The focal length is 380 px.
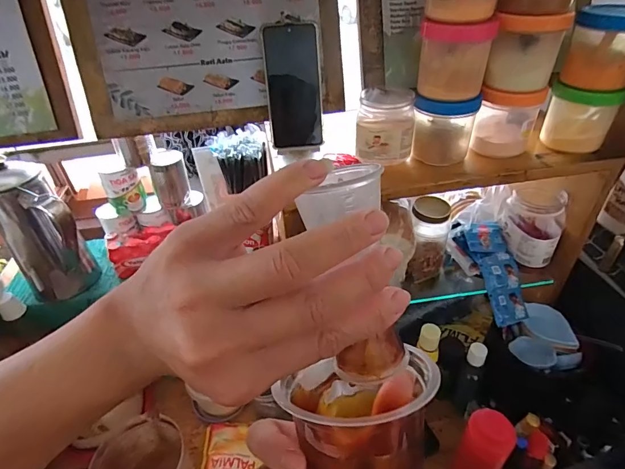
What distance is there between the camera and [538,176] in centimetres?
53.8

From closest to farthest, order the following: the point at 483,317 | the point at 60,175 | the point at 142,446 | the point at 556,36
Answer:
the point at 556,36 < the point at 142,446 < the point at 483,317 < the point at 60,175

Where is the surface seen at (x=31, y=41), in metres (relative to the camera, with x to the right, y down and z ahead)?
(-0.355, -0.243, 0.485)

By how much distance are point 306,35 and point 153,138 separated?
397 millimetres

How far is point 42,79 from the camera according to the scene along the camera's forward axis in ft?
1.637

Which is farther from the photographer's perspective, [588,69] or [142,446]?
[142,446]

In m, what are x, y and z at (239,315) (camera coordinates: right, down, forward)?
(-0.030, 0.033, 0.158)

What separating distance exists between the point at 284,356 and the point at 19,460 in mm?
173

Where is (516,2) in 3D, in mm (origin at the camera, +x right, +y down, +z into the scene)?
(240, -273, 453)

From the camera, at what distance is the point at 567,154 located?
22.40 inches

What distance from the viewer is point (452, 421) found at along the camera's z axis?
764 mm

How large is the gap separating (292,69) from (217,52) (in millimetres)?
106

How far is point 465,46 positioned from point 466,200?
1.234ft

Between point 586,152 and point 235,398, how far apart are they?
62.0 centimetres

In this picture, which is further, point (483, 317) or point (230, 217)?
point (483, 317)

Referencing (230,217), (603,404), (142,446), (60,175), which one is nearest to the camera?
(230,217)

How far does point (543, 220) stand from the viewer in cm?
66.2

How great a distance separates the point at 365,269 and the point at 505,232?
63.6 cm

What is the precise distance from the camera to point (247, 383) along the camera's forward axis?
0.534 feet

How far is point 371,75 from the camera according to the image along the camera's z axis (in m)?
0.554

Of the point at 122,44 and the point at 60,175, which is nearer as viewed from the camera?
the point at 122,44

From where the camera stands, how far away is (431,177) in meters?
0.529

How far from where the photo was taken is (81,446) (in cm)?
70.7
